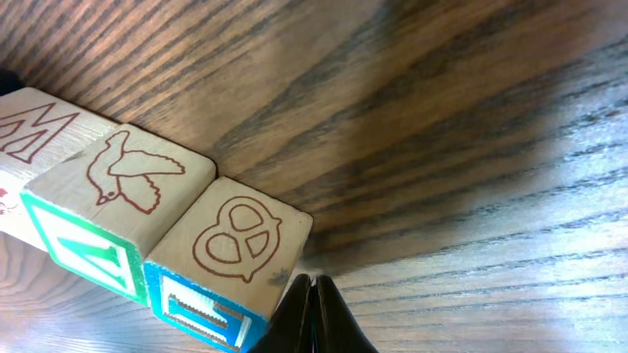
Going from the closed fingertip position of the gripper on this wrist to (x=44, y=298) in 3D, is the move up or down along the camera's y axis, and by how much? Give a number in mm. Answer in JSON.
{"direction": "down", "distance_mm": 55}

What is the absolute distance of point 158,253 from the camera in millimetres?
69

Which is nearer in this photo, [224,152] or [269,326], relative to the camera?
[269,326]

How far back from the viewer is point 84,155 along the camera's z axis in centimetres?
7.8

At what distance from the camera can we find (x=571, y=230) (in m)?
0.065

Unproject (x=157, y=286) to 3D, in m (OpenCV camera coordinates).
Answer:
(-0.035, 0.026, 0.073)

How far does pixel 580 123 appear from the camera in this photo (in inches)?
2.11

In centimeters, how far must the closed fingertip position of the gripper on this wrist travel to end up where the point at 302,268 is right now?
1.0

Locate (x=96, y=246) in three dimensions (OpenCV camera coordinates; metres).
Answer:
(-0.049, 0.016, 0.072)

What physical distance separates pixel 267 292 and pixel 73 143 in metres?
0.064

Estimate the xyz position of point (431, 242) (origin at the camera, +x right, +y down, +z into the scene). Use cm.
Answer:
(3.0, 1.7, 8.0)

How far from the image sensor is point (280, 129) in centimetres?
7.5

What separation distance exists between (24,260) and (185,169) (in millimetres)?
190

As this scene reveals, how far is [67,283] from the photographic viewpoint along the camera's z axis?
0.193 m

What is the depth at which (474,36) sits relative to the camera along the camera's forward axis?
52 mm

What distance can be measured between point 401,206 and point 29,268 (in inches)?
9.45

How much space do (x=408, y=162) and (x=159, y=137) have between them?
0.067 metres

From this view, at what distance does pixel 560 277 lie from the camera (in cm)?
7.3

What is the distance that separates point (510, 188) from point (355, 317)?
70mm

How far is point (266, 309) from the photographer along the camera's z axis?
66 mm

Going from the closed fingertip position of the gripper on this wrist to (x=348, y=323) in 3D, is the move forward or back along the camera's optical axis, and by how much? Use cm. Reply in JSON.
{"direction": "back", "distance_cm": 3.1}

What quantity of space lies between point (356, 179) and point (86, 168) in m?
0.065

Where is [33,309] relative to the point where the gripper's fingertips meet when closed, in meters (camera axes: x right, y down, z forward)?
(-0.228, 0.076, 0.165)
